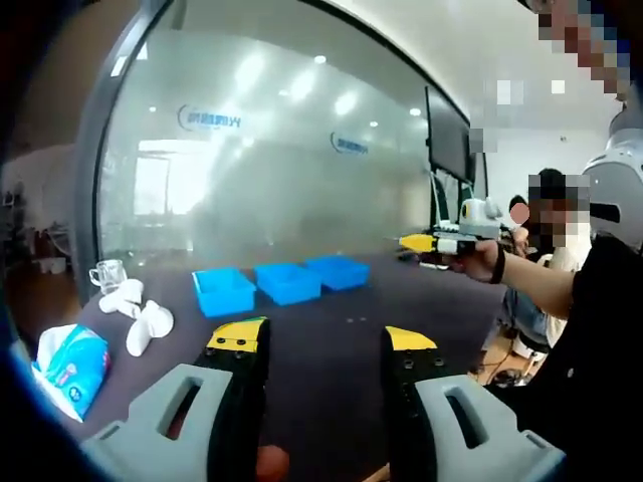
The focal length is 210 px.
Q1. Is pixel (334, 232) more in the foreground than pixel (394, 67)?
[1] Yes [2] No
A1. 1

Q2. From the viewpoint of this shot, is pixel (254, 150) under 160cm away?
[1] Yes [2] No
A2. 1

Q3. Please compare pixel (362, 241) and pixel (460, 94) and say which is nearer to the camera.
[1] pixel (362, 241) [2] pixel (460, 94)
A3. 1

